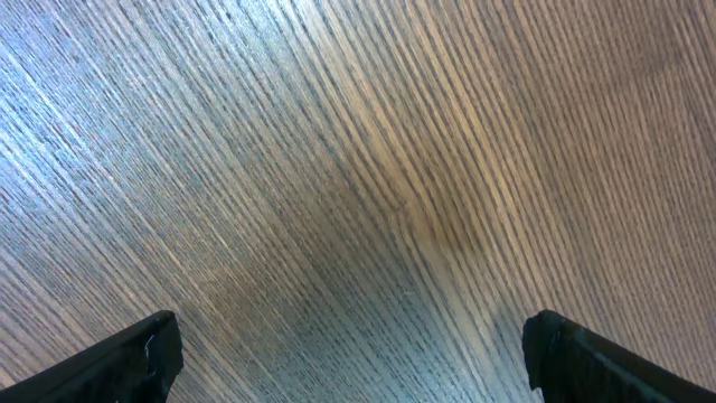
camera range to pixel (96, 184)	3.9in.
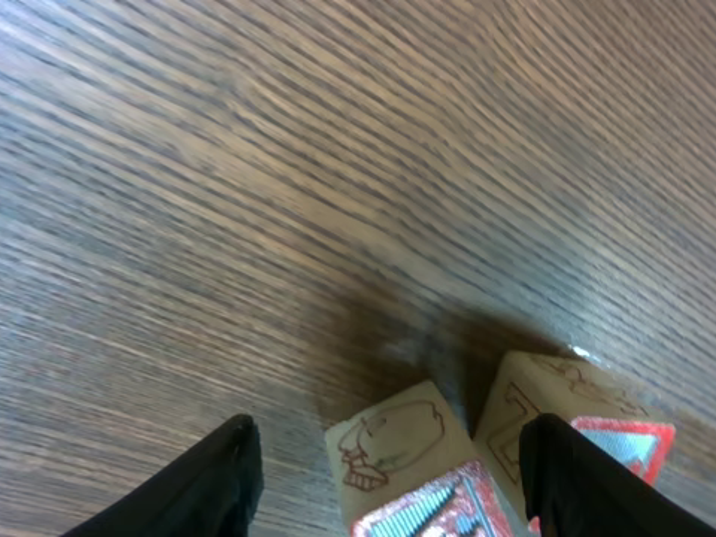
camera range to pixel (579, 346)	5.0in.
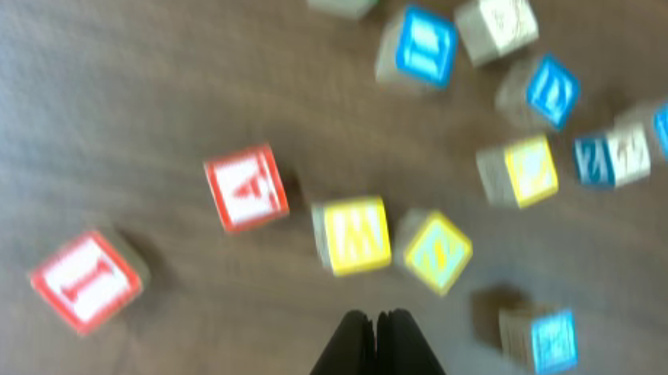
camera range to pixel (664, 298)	12.3in.
